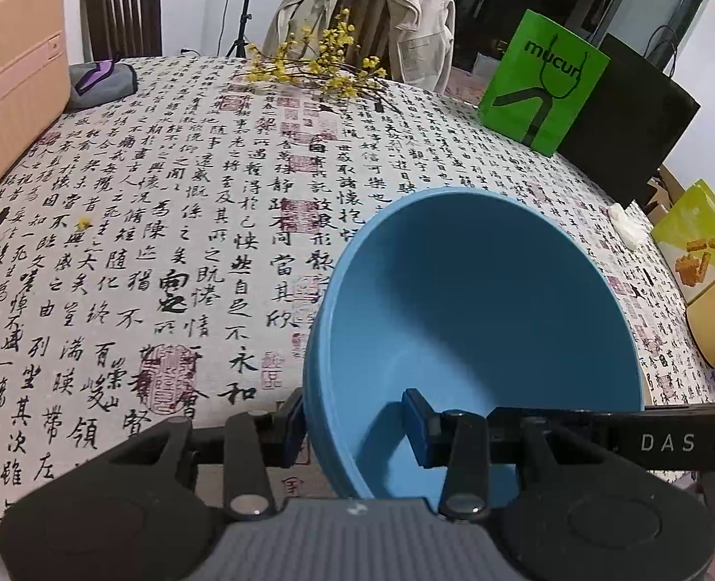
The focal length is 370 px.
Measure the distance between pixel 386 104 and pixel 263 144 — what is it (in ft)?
0.934

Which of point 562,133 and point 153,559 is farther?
point 562,133

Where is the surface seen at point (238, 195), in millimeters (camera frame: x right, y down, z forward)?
(-124, -100, 364)

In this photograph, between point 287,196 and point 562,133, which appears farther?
point 562,133

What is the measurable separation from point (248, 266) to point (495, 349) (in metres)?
0.220

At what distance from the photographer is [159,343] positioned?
0.815 feet

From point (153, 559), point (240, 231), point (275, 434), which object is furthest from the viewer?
point (240, 231)

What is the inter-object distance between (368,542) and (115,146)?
19.62 inches

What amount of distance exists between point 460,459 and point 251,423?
0.177 feet

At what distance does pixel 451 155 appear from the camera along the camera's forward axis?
54.6cm

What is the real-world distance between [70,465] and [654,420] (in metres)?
0.321

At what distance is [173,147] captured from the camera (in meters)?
0.390

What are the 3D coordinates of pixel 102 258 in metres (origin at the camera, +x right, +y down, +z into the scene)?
(-0.230, -0.031, 0.275)

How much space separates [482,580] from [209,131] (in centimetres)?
51.0

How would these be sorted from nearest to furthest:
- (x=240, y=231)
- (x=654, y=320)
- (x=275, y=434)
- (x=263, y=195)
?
(x=275, y=434), (x=240, y=231), (x=263, y=195), (x=654, y=320)

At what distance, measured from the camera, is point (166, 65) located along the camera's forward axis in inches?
21.26

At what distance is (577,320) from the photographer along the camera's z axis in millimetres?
158

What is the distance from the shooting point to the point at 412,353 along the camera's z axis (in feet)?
0.555

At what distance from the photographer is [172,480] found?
60mm

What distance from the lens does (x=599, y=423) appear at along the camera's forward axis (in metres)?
0.108

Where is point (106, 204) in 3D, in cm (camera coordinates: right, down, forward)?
(-26.0, -9.2, 31.2)

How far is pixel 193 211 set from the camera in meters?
0.336

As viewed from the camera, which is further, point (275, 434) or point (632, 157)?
point (632, 157)
